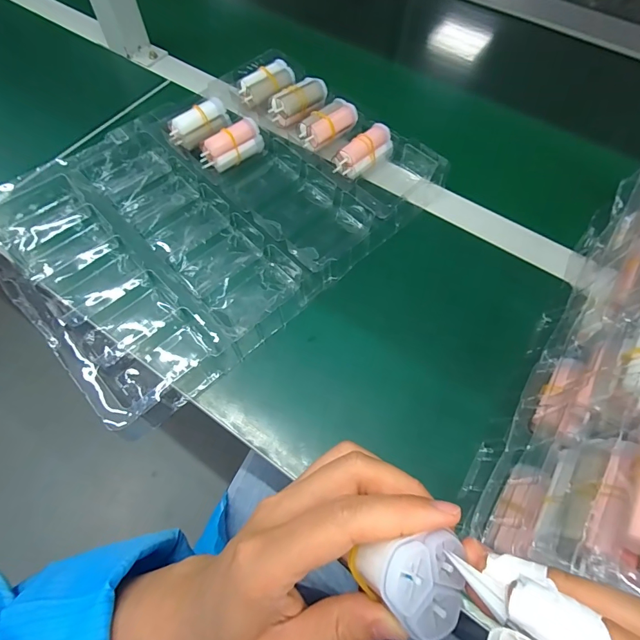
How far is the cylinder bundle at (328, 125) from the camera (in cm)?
41.9
